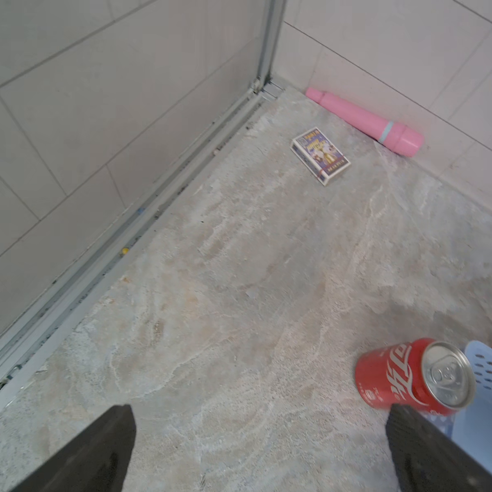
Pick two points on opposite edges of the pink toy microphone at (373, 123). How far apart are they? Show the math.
Real size ≈ 22.8 cm
Edge pixels: (310, 87), (418, 149)
Size in the image = √((418 - 310)² + (149 - 87)²) = 125 px
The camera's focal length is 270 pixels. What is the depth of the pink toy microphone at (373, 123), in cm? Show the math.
Depth = focal length · real size / size in the image = 270 · 22.8 / 125 = 49.2 cm
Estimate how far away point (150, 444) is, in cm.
27.1
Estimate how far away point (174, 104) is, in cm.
38.6
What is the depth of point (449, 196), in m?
0.495
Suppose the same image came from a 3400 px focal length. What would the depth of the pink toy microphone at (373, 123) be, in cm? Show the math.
Depth = focal length · real size / size in the image = 3400 · 22.8 / 125 = 620.2 cm
